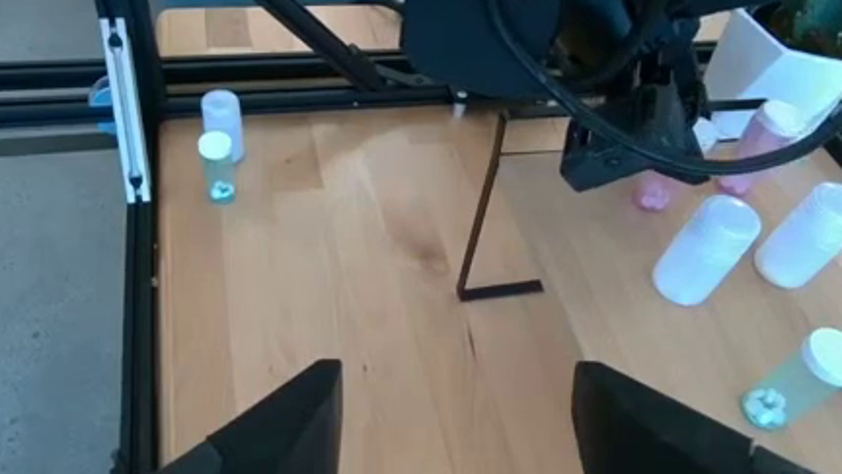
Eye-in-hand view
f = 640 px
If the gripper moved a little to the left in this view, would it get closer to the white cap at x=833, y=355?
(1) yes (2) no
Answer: (2) no
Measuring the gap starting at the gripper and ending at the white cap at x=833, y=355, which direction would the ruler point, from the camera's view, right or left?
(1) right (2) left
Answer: (1) right
